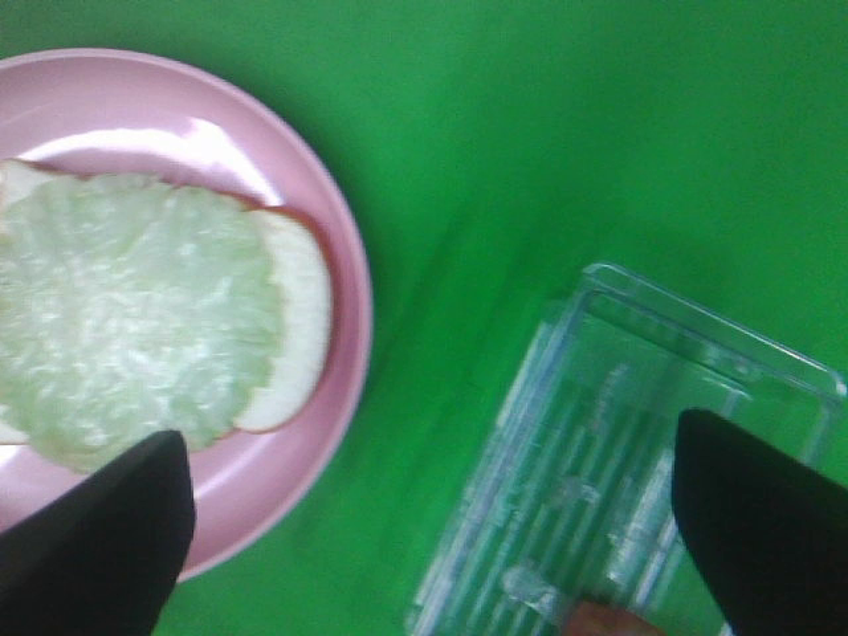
Looking down the gripper's axis, how far ahead of the tips is the pink plate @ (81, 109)?
Roughly 18.0 cm
In the wrist view, how should the gripper be shifted to sit in line with the pink plate?
13.4 cm to the left, 4.6 cm up
